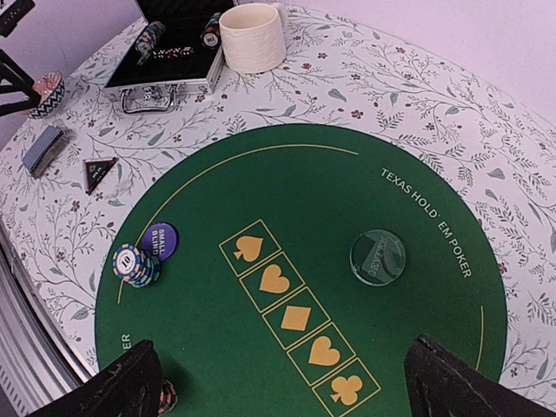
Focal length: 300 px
whats closer to the camera the spot at pixel (325, 241) or the spot at pixel (256, 126)
Options: the spot at pixel (256, 126) | the spot at pixel (325, 241)
the spot at pixel (325, 241)
What is the depth value of the spot at pixel (254, 405)?
Options: 493 millimetres | 246 millimetres
246 millimetres
Is the spot at pixel (440, 391) at a shallower depth than the spot at pixel (100, 290)?
Options: No | Yes
Yes
Where along the depth axis is the spot at pixel (463, 189), counting from the camera?
Options: 326 millimetres | 629 millimetres
326 millimetres
Need depth of the spot at pixel (244, 210) from the camera.
Options: 336 millimetres | 209 millimetres | 541 millimetres
336 millimetres
